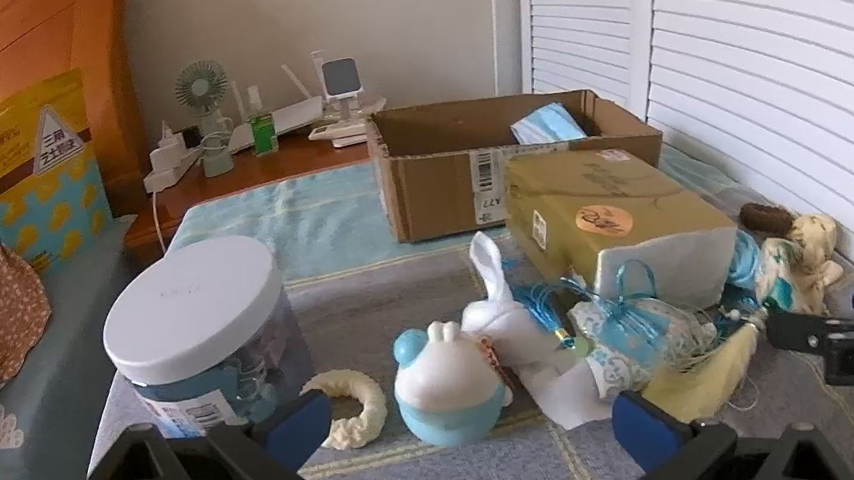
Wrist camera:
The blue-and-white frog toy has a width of 4.1 centimeters.
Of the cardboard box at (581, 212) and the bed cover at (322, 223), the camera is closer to the cardboard box.
